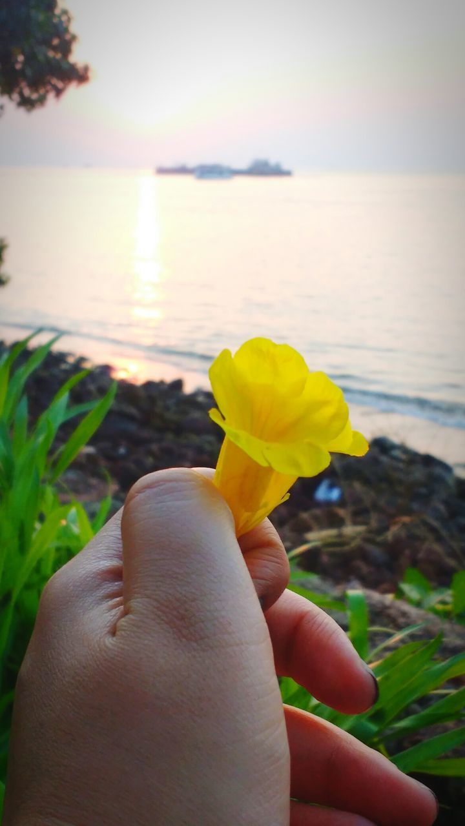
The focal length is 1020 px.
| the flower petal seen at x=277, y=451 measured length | 3 cm |
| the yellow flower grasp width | 4 cm |
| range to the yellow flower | 27 cm |
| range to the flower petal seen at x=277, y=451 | 25 cm |
